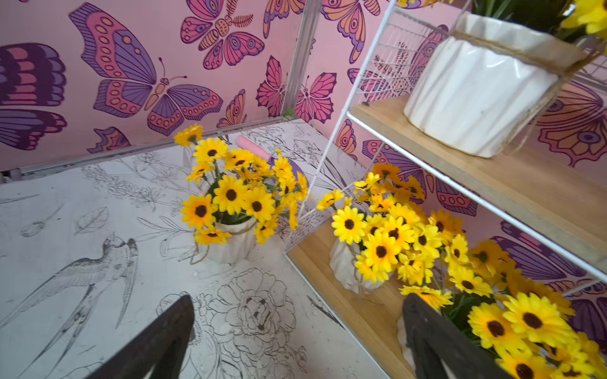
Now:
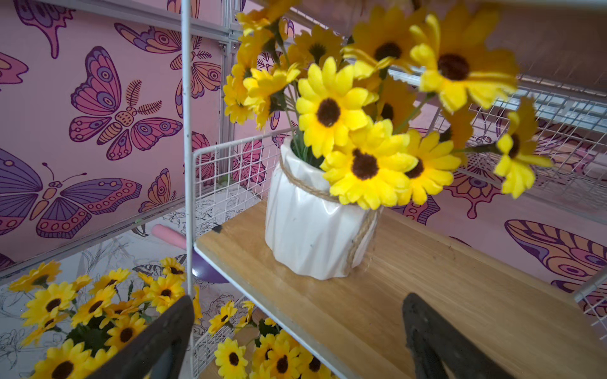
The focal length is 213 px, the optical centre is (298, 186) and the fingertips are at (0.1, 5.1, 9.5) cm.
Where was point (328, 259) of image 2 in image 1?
[491, 130]
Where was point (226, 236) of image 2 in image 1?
[375, 110]
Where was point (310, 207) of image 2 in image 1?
[498, 71]
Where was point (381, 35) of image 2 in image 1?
out of view
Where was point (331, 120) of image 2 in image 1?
out of view
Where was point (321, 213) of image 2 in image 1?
[510, 76]
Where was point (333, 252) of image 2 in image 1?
[499, 123]
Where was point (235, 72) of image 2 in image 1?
out of view
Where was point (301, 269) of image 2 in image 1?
[456, 140]
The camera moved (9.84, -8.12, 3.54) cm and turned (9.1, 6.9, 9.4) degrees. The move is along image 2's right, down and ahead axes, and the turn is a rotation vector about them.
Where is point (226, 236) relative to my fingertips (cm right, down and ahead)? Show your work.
In image 1: (375, 110)
Lens distortion: small
Without the rotation = (375, 110) rotated by (-9.1, -6.9, -9.4) degrees = (335, 140)
Disparity in x = 335 − 226 = 109 px
Pixels from centre = 335 − 298 = 37 px
Depth = (focal length × move right − pixels from centre × move ahead) / disparity = (213 × 9.84 − 37 × 3.54) / 109 = (2095.92 − 130.98) / 109 = 1964.94 / 109 = 18.0 cm
Right of the camera ≈ -6.1 cm
Down from the camera ≈ 4.0 cm
From the fingertips = (right, down, depth) − fingertips = (-6.1, 4.0, 18.0) − (0.1, 5.1, 9.5) = (-6.2, -1.1, 8.5) cm
Between the fingers? no
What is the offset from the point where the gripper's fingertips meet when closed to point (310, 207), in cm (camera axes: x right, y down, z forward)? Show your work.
In image 1: (498, 71)
Lens distortion: small
Without the rotation = (498, 71) rotated by (-9.1, -6.9, -9.4) degrees = (428, 96)
Disparity in x = 428 − 310 = 118 px
Pixels from centre = 428 − 298 = 130 px
Depth = (focal length × move right − pixels from centre × move ahead) / disparity = (213 × 9.84 − 130 × 3.54) / 118 = (2095.92 − 460.2) / 118 = 1635.72 / 118 = 13.9 cm
Right of the camera = (x − centre x) × depth / focal length = (310 − 298) × 13.9 / 213 = 0.8 cm
Down from the camera = (y − centre y) × depth / focal length = (207 − 186) × 13.9 / 213 = 1.4 cm
From the fingertips = (right, down, depth) − fingertips = (0.8, 1.4, 13.9) − (0.1, 5.1, 9.5) = (0.7, -3.7, 4.4) cm
Between the fingers? no
